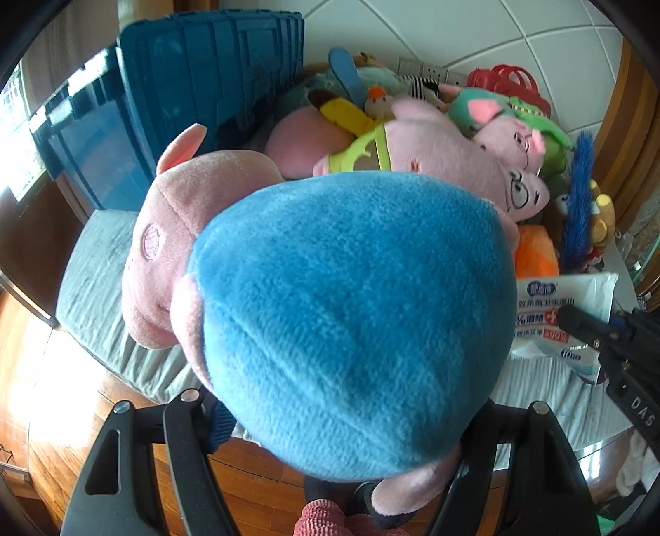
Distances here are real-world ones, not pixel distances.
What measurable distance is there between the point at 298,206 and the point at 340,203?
12mm

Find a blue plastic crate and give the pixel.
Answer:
(206, 83)

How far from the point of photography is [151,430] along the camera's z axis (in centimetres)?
6.9

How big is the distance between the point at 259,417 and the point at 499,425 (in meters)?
0.087

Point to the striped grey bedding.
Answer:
(99, 289)

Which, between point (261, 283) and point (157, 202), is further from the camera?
point (157, 202)

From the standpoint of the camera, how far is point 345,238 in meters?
0.061

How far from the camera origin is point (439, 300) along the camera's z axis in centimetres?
5.7

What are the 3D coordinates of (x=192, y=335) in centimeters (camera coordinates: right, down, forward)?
(-4.0, 1.6, 6.5)

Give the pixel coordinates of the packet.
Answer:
(557, 305)

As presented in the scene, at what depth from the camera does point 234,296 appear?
0.201 feet

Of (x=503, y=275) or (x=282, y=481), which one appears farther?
(x=282, y=481)

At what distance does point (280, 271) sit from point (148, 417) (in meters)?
0.087

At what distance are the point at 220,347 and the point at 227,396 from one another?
15 mm

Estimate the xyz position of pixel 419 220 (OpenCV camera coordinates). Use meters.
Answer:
(0.023, -0.015, 0.062)

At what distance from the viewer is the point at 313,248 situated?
6.1 cm

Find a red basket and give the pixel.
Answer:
[512, 83]

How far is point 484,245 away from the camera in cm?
6.4

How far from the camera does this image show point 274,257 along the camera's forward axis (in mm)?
62

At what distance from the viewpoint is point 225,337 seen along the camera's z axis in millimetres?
61

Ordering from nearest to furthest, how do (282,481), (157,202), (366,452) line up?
(366,452), (157,202), (282,481)
